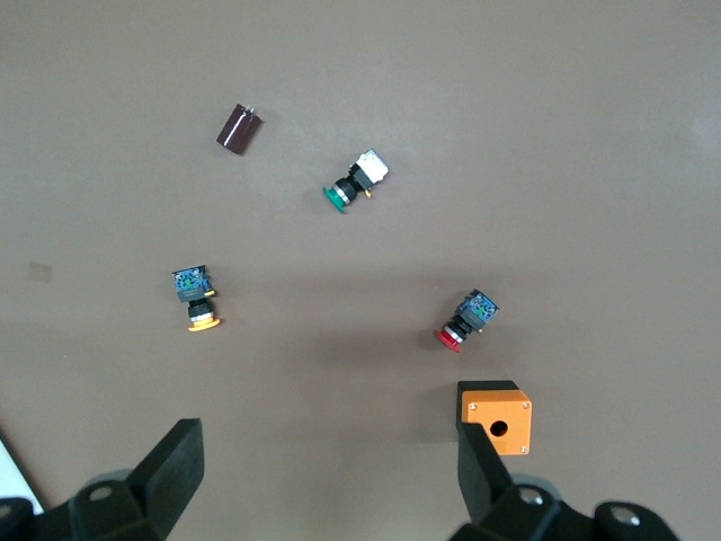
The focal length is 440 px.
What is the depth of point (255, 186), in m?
0.54
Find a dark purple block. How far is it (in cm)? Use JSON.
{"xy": [239, 130], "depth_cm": 50.5}
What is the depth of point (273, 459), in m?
0.60
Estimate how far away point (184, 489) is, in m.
0.14
